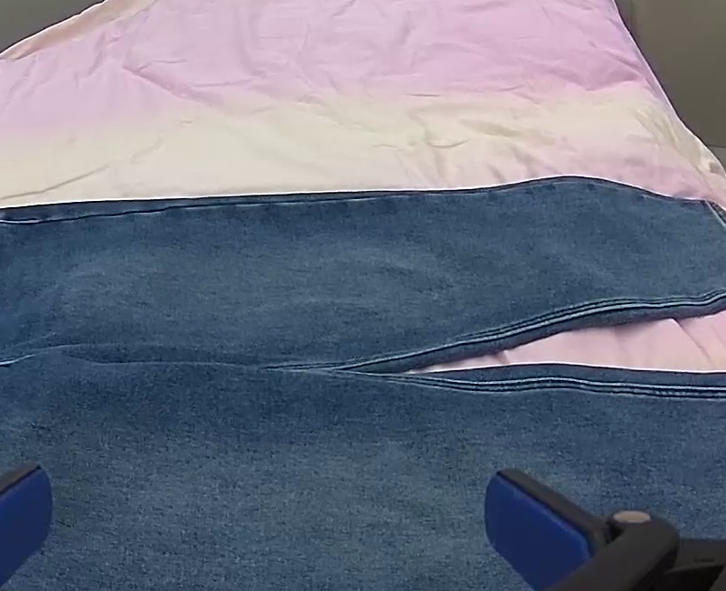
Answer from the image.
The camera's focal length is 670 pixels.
(1) Let me know the depth of the point at (530, 100).
(A) 1382 mm
(B) 836 mm
(C) 506 mm
(D) 2282 mm
Solution: (B) 836 mm
(2) Let me know the depth of the point at (131, 576).
(A) 743 mm
(B) 230 mm
(C) 340 mm
(D) 503 mm
Solution: (C) 340 mm
(3) Let me know the depth of the point at (289, 580).
(A) 112 mm
(B) 616 mm
(C) 349 mm
(D) 198 mm
Solution: (C) 349 mm
(4) Let me know the depth of the point at (98, 328).
(A) 331 mm
(B) 494 mm
Solution: (B) 494 mm
